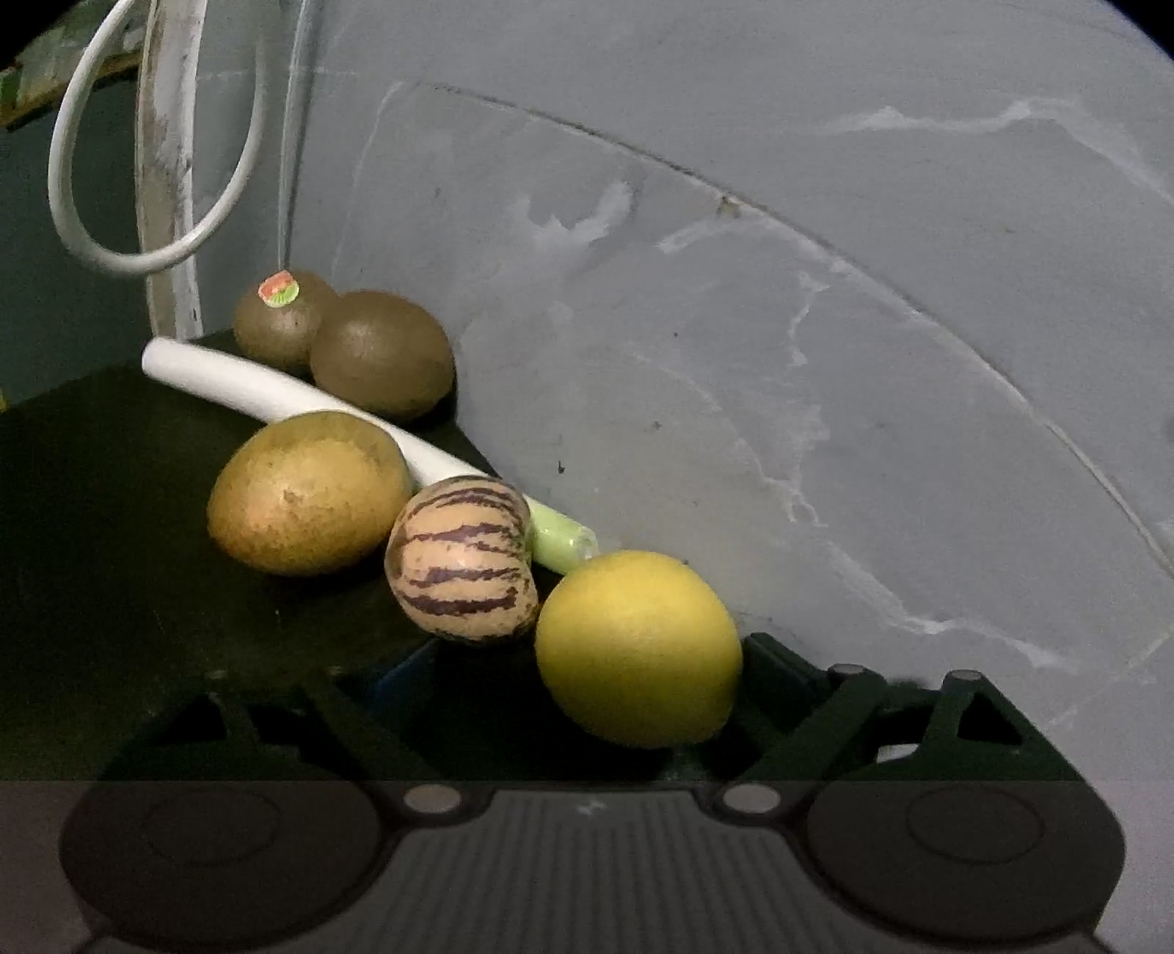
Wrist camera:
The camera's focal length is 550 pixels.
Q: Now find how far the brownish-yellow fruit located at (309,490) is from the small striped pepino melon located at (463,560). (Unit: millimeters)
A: ~50 mm
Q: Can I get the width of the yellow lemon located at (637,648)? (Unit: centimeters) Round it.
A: ~6 cm
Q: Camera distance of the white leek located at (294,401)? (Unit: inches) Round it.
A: ~8 in
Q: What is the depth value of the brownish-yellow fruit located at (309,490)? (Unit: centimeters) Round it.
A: ~14 cm
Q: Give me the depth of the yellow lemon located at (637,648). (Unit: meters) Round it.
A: ~0.13 m
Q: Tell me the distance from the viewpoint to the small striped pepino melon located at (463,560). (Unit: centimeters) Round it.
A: ~14 cm
